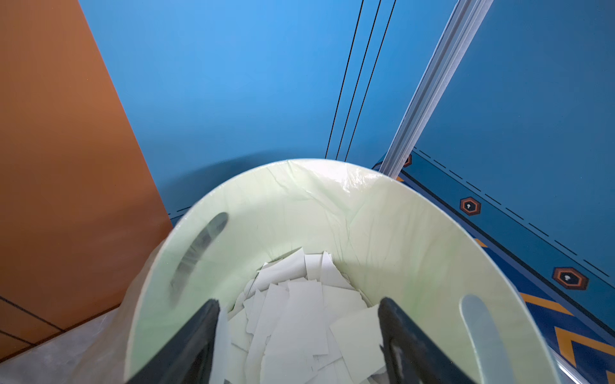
1. Distance of the orange wall at <60, 166> from the lens, in cm?
22.8
2. Where along the depth axis is the pale green bin at <383, 213>, counting from the camera, in cm?
25.9
3. i need the depth for the blue wall at <233, 83>
In cm, please.
27.9
